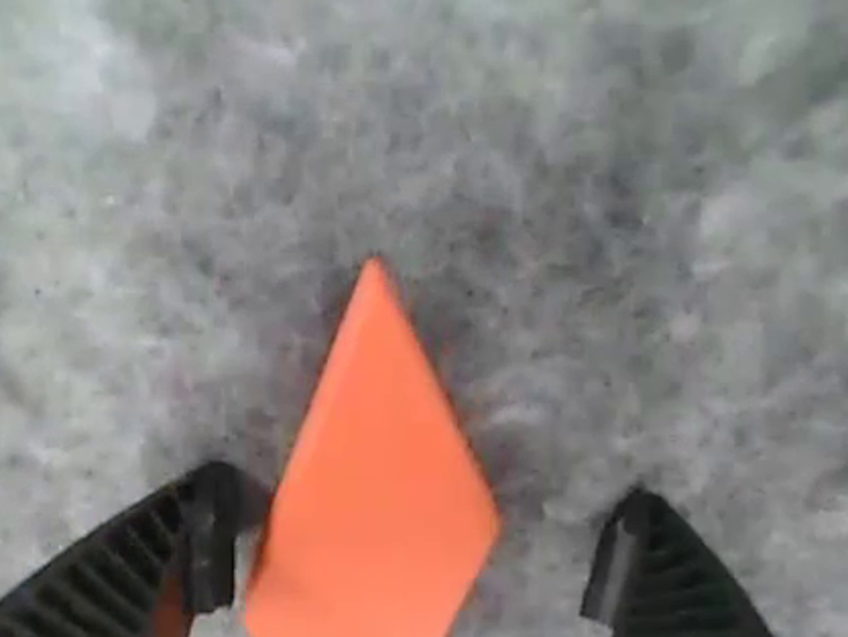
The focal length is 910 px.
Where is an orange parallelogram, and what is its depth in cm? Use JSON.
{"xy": [375, 522], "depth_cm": 10.7}
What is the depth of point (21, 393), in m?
0.110
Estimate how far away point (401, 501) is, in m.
0.106
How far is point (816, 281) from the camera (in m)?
0.101
